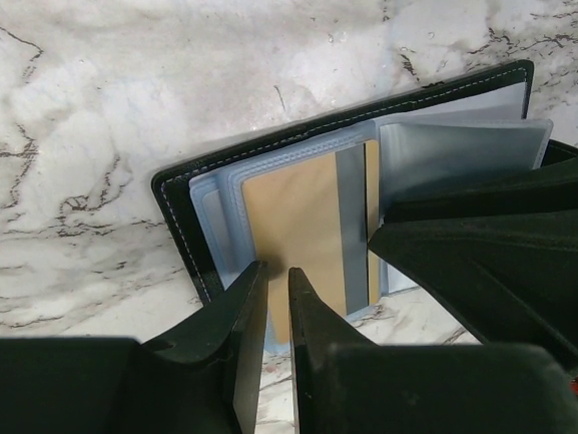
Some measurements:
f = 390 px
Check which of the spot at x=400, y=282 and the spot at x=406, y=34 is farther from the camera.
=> spot at x=400, y=282
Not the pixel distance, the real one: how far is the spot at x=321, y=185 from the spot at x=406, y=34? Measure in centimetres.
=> 6.3
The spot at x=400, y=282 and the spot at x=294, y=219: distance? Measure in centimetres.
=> 8.0
